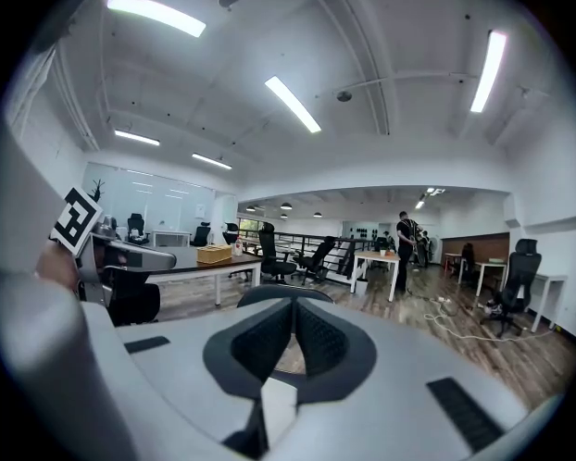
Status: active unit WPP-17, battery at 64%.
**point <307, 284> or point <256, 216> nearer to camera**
Going with point <307, 284>.

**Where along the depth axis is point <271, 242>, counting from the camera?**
Maybe 2.40 m.

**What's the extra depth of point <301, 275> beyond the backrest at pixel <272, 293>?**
Point <301, 275> is 2.60 m farther back.

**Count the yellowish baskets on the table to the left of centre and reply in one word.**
One

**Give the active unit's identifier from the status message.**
WPP-17

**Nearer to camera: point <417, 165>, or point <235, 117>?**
Point <417, 165> is closer to the camera.

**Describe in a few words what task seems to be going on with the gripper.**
Moving an empty gripper around an office

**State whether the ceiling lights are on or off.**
Switched on

